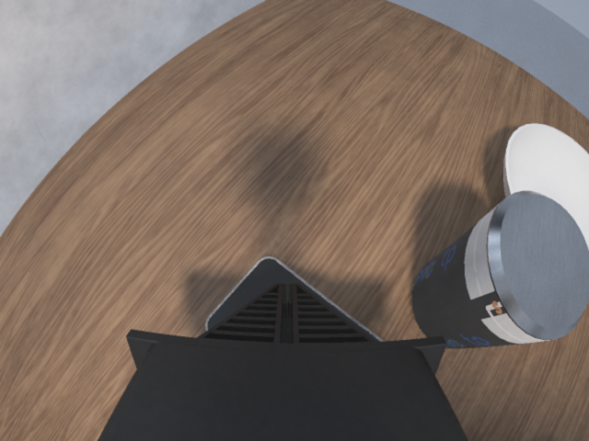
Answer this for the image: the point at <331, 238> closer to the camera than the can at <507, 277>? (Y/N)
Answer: N
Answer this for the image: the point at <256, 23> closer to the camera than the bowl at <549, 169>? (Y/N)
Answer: N
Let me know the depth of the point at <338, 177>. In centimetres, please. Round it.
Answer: 25 cm
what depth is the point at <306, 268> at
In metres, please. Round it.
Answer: 0.22 m
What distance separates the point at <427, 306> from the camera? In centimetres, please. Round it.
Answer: 17 cm
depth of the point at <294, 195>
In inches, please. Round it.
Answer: 10 in
